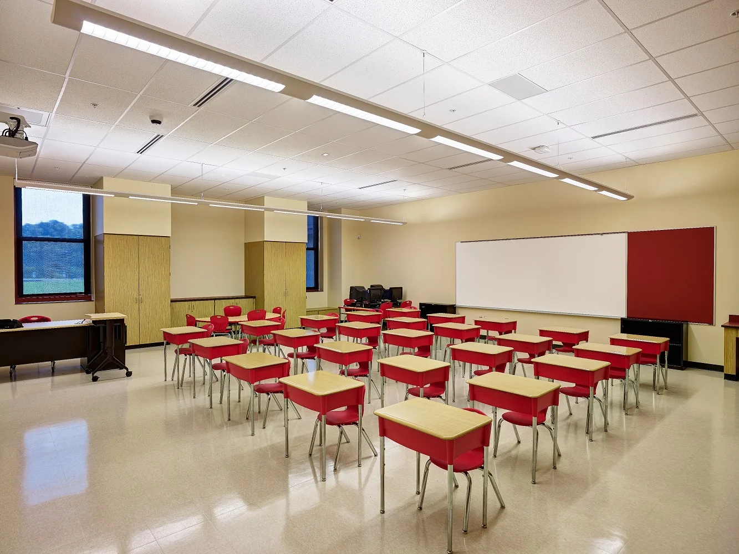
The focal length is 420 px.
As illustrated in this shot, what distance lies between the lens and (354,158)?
7.48 metres

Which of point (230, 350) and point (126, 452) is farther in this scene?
point (230, 350)

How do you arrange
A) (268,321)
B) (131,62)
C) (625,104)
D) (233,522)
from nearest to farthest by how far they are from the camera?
1. (233,522)
2. (131,62)
3. (625,104)
4. (268,321)

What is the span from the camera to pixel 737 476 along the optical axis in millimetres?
3588

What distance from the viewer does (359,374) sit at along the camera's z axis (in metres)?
5.57

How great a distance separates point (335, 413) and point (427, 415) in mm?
1394

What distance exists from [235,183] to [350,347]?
5.97 meters

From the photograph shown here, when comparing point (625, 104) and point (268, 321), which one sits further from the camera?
point (268, 321)

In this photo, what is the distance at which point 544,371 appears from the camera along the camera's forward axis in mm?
4551

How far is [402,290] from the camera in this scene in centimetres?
1275

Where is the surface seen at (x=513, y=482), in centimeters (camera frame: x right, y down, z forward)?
(121, 173, 353)

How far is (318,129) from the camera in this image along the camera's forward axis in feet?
19.2

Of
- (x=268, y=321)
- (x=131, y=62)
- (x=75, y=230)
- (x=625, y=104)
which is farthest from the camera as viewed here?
(x=75, y=230)

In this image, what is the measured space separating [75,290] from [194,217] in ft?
10.9

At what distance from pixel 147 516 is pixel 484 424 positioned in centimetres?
249

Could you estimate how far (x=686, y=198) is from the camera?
7562 millimetres

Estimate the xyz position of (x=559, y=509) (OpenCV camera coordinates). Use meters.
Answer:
(1.40, 1.72, 3.10)

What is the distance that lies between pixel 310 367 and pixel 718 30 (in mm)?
7123

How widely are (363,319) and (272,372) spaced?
433 centimetres

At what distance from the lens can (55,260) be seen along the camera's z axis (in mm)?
9648

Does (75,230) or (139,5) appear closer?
(139,5)

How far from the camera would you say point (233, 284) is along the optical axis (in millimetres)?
12312

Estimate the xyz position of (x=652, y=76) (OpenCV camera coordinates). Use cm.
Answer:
(292, -207, 434)
